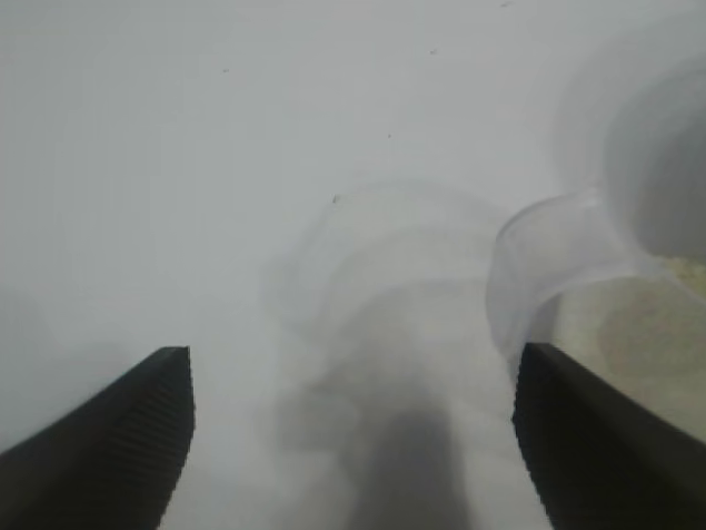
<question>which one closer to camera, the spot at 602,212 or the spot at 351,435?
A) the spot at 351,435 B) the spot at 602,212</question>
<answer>A)</answer>
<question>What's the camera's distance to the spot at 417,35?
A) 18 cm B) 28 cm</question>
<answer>B)</answer>
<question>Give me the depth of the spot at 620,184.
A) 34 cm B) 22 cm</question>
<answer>B)</answer>
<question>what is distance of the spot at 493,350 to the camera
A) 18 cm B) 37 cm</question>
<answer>A)</answer>
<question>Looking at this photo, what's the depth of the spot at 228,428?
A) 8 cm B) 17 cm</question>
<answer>B)</answer>
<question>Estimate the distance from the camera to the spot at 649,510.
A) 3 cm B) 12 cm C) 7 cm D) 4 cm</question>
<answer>C)</answer>
